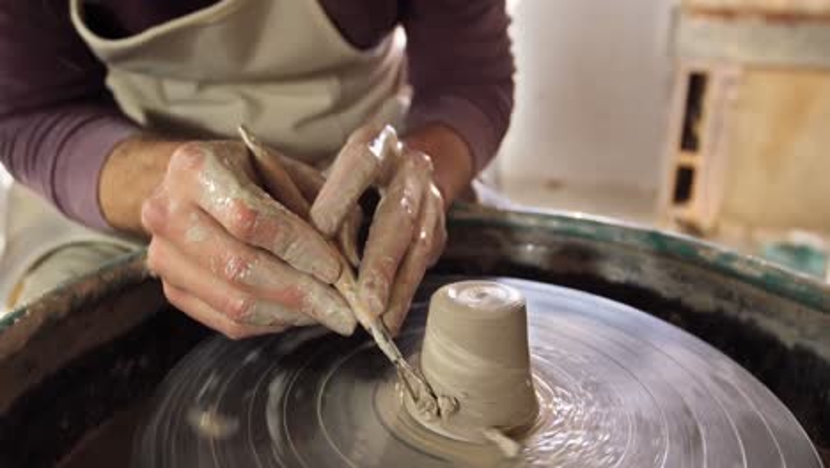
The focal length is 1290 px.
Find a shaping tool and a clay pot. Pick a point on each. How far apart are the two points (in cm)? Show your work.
Shaping tool: at (346, 277), depth ≈ 64.2 cm
Clay pot: at (479, 358), depth ≈ 62.9 cm
Offset in the image plane ≈ 7.6 cm
Depth offset = 64.2 − 62.9 = 1.3 cm
Distance = √(offset in the image plane² + depth offset²) = √(7.6² + 1.3²) = 7.7 cm
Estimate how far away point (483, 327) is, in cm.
62.4
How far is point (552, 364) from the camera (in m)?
0.70
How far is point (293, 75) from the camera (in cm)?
88.5
